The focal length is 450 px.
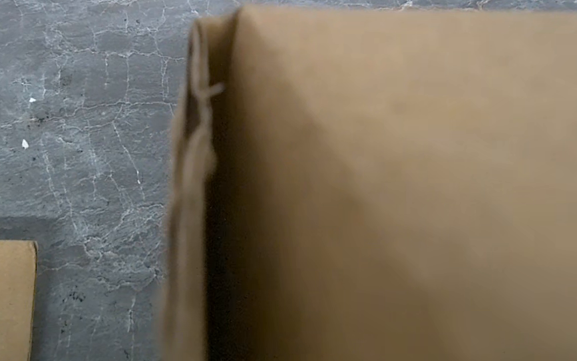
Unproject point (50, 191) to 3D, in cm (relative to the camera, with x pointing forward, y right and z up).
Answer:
(18.4, -10.7, -0.5)

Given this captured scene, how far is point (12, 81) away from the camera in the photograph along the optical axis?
20.2 cm

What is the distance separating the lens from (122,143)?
20.5cm

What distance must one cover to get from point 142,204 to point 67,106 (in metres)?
0.06

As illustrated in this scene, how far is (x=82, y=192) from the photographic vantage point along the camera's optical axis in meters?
0.19

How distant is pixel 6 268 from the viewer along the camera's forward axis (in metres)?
0.15

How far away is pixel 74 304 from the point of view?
0.554 ft

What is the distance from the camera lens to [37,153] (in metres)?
0.19

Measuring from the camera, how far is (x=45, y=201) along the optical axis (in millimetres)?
182

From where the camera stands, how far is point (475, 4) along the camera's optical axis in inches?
12.70

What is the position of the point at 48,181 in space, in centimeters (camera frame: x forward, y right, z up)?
(18.6, -10.9, -0.1)

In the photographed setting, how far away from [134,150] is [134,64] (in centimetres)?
5.2

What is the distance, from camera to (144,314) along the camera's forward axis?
17.5 centimetres

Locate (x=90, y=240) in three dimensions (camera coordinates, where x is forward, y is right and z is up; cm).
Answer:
(18.1, -8.5, -2.4)
